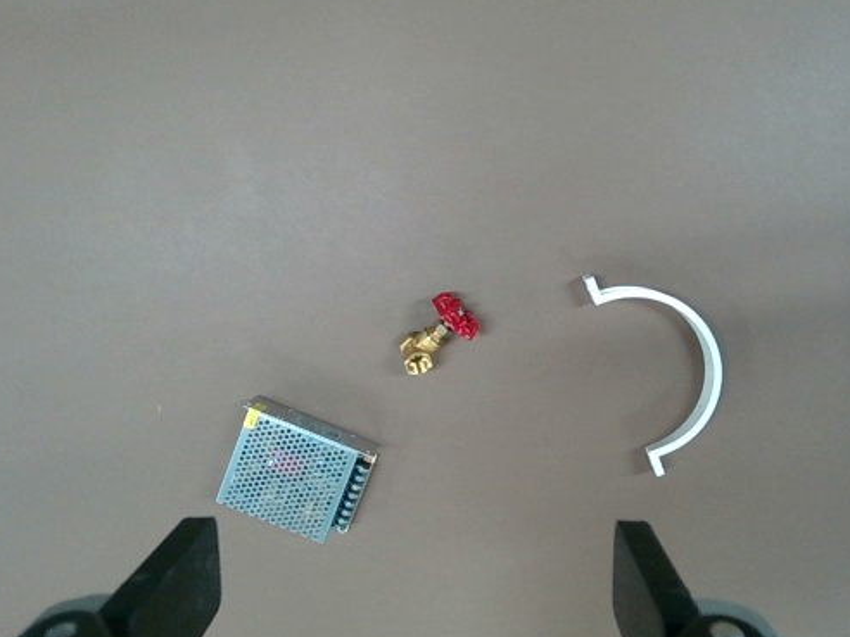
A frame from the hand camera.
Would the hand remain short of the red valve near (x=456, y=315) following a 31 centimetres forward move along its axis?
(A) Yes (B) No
A

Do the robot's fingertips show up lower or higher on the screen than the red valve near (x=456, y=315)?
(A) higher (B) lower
B

